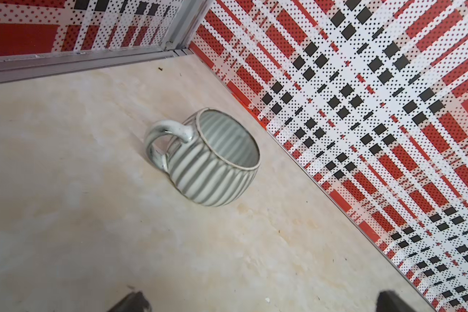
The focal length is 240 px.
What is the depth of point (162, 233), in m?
0.24
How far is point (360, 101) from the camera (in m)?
0.52
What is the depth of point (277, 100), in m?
0.56
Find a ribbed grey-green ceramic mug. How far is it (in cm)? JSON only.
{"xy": [216, 163], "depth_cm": 23.7}
